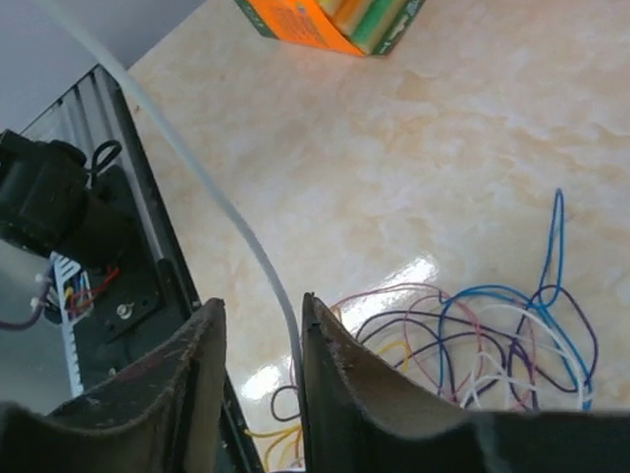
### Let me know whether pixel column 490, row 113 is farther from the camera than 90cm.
no

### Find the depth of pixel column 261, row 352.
37.5cm

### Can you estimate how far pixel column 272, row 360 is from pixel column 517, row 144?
22.8cm

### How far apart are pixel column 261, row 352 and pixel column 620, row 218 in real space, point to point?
24.7cm

